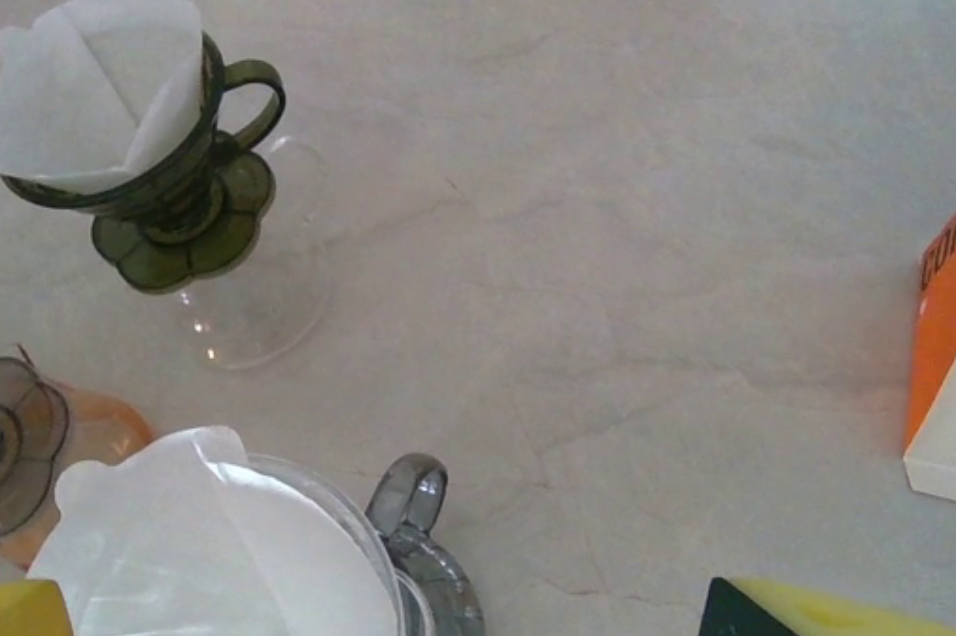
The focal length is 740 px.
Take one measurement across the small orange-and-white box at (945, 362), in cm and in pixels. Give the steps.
Actual span ≈ 10.7 cm
Edges: (945, 261), (945, 497)
Span in pixels = 497 - 261 = 236 px
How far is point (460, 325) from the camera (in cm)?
42.4
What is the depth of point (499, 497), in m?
0.38
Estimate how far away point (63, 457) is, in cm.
33.7
